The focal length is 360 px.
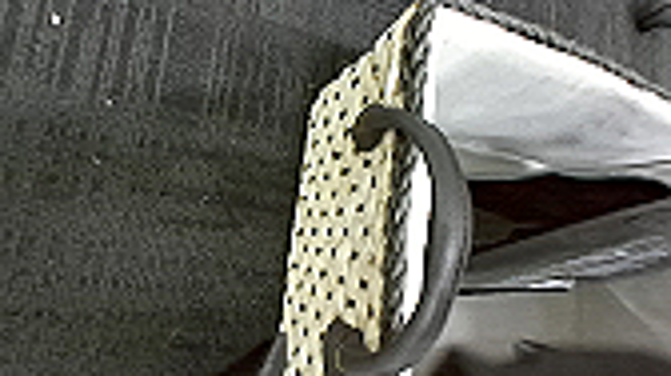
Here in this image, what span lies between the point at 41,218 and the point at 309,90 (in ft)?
0.796

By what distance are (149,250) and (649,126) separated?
1.398 feet

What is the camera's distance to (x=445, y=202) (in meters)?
0.134

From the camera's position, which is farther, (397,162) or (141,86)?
(141,86)

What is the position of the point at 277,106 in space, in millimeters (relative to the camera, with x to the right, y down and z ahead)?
(-50, -86, 337)

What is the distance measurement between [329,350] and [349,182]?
4.14 inches

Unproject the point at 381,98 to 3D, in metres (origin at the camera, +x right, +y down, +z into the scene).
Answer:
(0.031, -0.061, 0.218)

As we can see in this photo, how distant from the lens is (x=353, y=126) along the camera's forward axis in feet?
0.765

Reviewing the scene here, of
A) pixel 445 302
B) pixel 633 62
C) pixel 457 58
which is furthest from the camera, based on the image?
pixel 633 62

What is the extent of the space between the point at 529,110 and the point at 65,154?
0.368 metres

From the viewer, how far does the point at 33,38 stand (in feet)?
0.873

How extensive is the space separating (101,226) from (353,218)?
7.68 inches

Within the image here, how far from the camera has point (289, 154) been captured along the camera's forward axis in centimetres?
33.8

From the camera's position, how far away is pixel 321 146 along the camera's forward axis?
11.62 inches

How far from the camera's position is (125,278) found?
27.6 cm

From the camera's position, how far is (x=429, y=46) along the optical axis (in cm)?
19.0

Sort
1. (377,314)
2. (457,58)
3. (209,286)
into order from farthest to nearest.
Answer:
1. (209,286)
2. (457,58)
3. (377,314)

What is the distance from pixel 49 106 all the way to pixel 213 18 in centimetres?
15.0

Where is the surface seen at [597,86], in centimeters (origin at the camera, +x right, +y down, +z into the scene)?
(19.0, -8.0, 25.4)

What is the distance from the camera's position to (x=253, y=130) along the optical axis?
12.84 inches

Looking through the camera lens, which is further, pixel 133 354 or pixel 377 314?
pixel 133 354

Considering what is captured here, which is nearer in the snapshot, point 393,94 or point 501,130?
point 393,94

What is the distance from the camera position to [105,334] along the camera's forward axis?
26.8 cm
